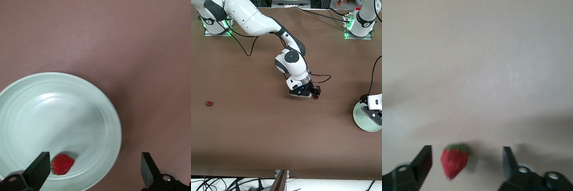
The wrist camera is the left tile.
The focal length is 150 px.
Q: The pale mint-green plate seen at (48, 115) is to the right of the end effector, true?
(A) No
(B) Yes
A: (A)
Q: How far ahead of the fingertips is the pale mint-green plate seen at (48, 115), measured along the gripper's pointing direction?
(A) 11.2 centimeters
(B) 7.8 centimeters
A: (B)
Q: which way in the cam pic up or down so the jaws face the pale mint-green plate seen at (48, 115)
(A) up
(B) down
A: (A)
